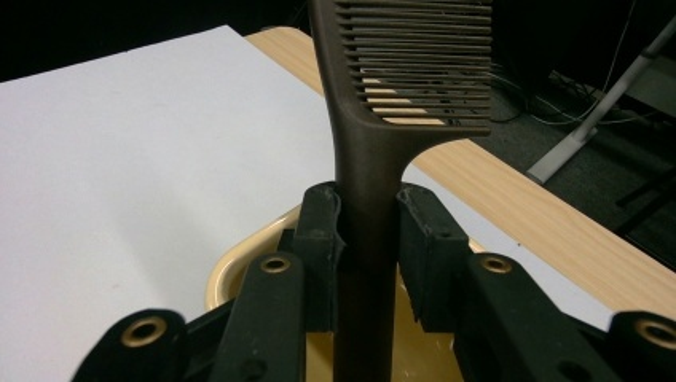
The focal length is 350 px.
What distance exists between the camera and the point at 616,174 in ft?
4.232

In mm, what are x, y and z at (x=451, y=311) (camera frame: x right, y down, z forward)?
(24, 25, 72)

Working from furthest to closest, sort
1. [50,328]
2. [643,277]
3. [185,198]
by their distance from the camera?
[643,277], [185,198], [50,328]

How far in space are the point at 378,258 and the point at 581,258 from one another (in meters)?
0.268

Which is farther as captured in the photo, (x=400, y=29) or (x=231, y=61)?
(x=231, y=61)

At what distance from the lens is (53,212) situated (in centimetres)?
23.2

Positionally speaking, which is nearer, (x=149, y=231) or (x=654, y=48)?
(x=149, y=231)

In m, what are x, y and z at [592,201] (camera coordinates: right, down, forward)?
(0.881, 0.038, 1.188)

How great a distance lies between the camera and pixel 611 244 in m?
0.291

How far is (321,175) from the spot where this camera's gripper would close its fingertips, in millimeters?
171

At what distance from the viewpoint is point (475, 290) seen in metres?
0.063

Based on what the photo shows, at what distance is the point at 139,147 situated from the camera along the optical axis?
27.8 centimetres

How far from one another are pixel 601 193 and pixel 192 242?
1.431 metres

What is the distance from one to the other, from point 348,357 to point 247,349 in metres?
0.052

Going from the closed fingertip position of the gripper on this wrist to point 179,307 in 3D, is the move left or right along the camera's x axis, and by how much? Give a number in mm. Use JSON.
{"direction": "left", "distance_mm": 101}

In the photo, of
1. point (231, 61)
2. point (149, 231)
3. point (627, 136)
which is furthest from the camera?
point (627, 136)

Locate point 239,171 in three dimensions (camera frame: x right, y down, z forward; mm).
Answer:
(-77, -15, 274)

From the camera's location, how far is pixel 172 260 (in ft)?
0.721

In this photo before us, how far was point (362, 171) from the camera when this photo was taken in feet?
0.264

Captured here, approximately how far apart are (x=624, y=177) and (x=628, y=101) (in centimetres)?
33.3

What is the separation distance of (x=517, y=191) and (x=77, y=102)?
40.3 cm

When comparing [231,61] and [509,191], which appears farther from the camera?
[231,61]

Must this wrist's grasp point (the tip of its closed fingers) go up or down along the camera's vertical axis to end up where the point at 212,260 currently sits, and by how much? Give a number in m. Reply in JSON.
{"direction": "down", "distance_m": 0.038}

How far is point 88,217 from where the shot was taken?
0.233 meters

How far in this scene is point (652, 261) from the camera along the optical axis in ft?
0.927

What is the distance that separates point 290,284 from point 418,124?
47 millimetres

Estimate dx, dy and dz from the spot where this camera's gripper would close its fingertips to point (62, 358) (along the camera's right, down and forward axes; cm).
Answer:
(-15.1, 8.1, 6.6)
